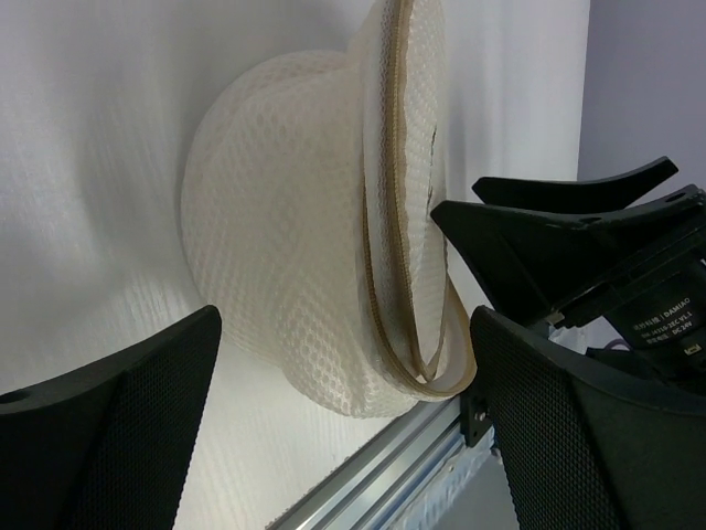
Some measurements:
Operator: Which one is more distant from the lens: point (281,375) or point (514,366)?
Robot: point (281,375)
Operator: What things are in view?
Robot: A white mesh bag with tan trim, a pale surface, black gripper parts, a second black robot gripper and a metal rail.
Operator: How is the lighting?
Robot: Dim, soft and uneven
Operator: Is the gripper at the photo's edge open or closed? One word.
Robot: Open
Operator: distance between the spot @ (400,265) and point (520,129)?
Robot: 32.9 centimetres
